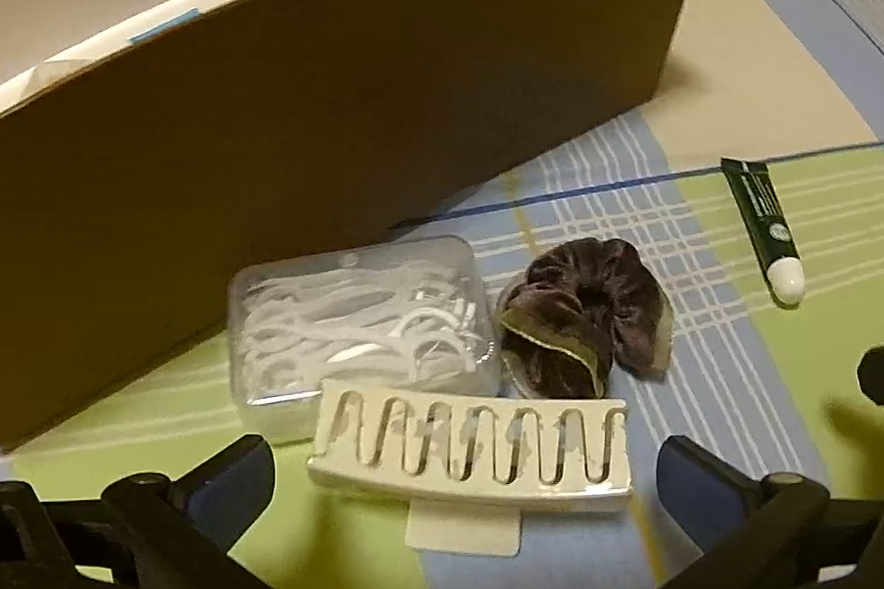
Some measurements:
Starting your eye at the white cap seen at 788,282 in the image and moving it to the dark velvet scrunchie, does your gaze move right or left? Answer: Left.
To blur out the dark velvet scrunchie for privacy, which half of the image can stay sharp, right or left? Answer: Left.
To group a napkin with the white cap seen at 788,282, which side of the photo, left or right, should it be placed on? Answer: Right.
